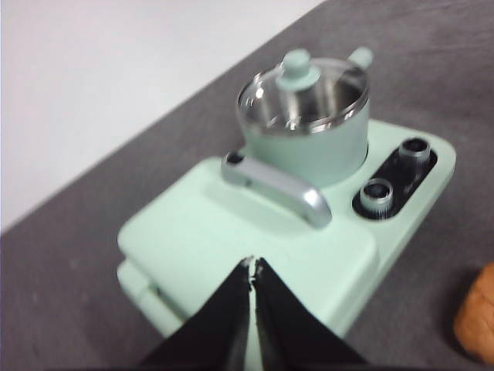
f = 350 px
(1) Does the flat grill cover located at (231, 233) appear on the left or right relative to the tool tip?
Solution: left
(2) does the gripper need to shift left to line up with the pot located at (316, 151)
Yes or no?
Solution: no
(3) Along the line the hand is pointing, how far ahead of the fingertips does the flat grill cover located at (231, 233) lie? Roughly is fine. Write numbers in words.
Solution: twenty-two centimetres
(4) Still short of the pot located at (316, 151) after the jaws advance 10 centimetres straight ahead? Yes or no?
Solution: yes
